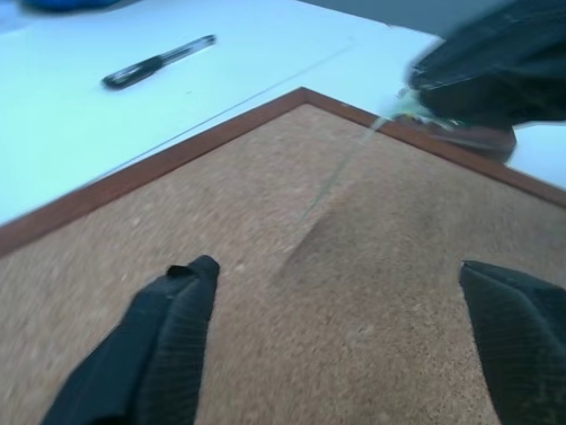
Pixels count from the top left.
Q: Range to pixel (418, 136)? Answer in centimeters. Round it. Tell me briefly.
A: From where the picture was taken, pixel (418, 136) is about 30 centimeters away.
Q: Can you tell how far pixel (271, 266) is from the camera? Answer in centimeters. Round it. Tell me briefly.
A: The range from the camera to pixel (271, 266) is 20 centimeters.
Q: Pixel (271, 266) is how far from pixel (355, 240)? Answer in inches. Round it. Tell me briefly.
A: Between pixel (355, 240) and pixel (271, 266), the distance is 2 inches.
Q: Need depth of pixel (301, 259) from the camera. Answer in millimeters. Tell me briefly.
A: The estimated depth of pixel (301, 259) from the camera is 202 millimeters.
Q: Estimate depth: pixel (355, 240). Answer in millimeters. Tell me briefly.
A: The z-distance from the camera to pixel (355, 240) is 215 millimeters.
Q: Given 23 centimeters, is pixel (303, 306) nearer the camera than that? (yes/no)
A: Yes
